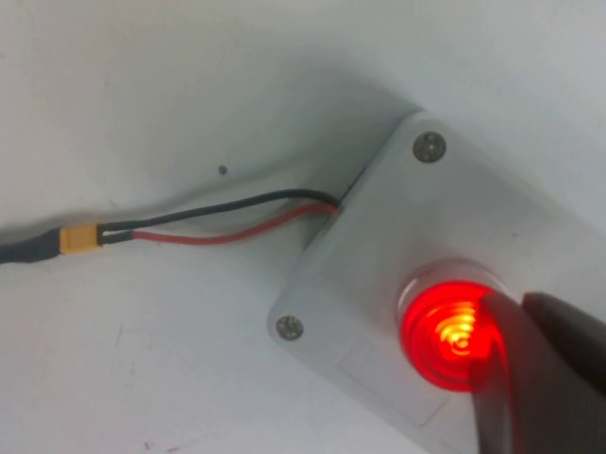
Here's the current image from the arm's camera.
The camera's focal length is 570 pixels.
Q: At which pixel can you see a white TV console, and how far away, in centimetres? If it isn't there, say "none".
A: none
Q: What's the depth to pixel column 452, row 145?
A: 19cm
